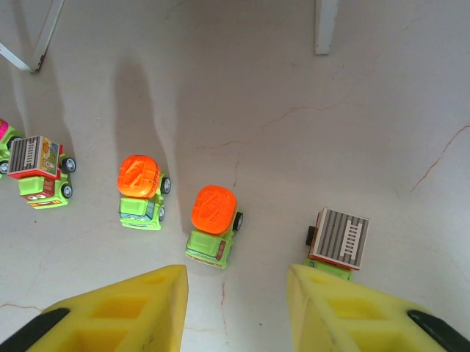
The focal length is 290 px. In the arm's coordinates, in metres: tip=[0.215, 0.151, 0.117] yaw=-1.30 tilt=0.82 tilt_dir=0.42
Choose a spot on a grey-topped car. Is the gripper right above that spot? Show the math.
Grey-topped car: at (338, 240)
Going straight down, the gripper lands at: (261, 278)
Offset right in the picture ≈ 0.045 m
Offset up in the picture ≈ 0.020 m
Picture right, in the arm's axes = (cos(yaw), sin(yaw)) = (cos(-1.30), sin(-1.30)) = (0.267, -0.964)
Picture up, in the arm's axes = (-sin(yaw), cos(yaw)) = (0.964, 0.267)
Move = offset right × picture right + offset up × picture up = 0.045 × (0.267, -0.964) + 0.020 × (0.964, 0.267) = (0.031, -0.038) m
New position = tip + move = (0.215, 0.151) + (0.031, -0.038) = (0.246, 0.113) m
Distance to move = √(0.031² + (-0.038)²) = 0.049 m
Lined up (within 0.02 m)? 0.049 ≥ 0.02, so no
